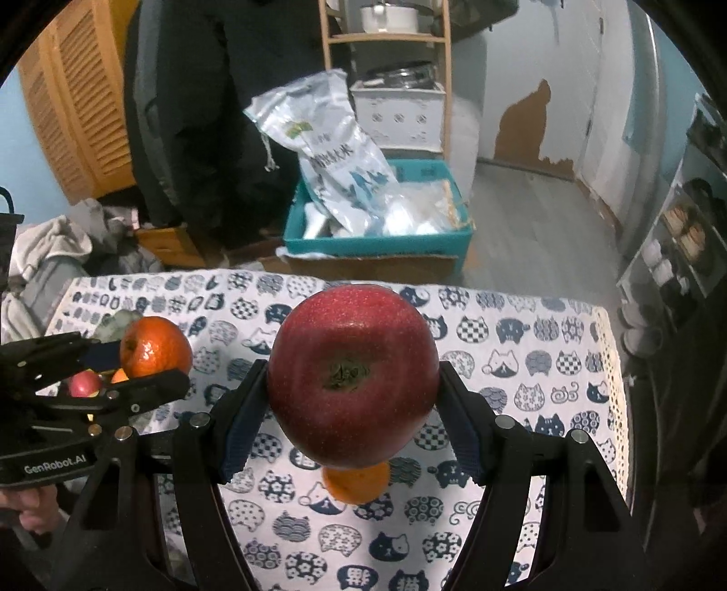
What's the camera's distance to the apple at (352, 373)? ~0.080 metres
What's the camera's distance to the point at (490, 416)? ~0.074 metres
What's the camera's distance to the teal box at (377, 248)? ~0.499 metres
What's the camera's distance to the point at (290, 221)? ~0.532 metres
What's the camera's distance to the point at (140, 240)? ~0.880 metres
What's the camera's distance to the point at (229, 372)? ~0.325 metres
